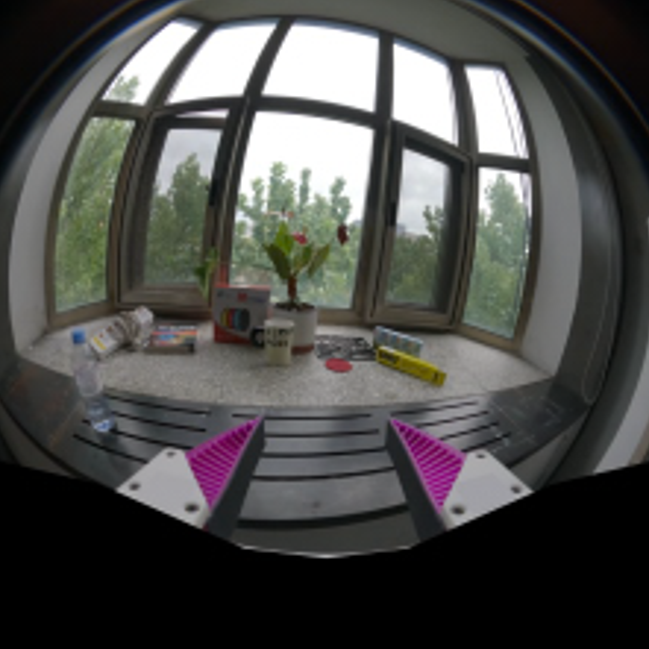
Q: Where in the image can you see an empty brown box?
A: I don't see any empty brown box in this image.
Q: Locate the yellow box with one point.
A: (412, 365)
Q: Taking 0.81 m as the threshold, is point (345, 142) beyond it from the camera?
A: yes
